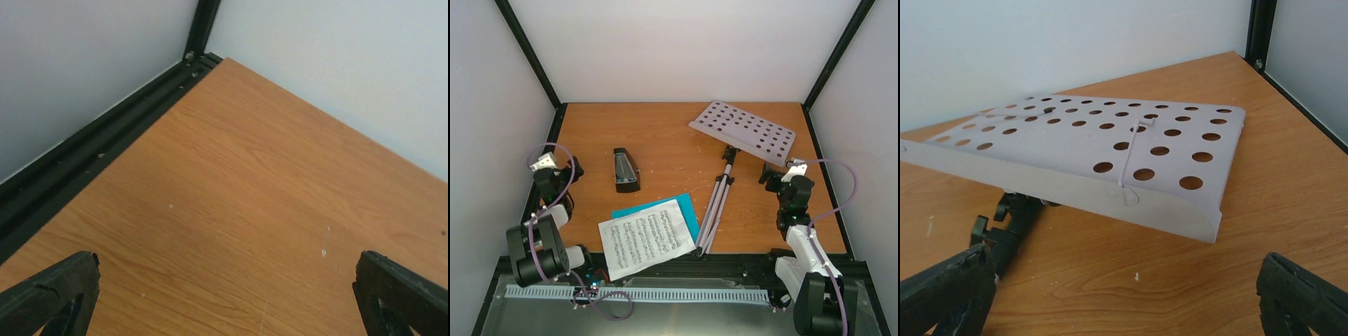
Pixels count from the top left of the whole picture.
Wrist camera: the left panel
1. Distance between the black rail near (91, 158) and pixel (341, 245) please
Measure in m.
Looks like 0.272 meters.
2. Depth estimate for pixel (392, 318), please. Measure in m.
Close to 0.079 meters.
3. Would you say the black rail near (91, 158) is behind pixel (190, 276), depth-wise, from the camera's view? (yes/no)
Yes.
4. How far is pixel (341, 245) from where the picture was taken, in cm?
Somewhere near 29.0 centimeters.
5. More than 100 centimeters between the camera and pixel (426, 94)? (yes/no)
No.
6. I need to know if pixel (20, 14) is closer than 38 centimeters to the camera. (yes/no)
Yes.
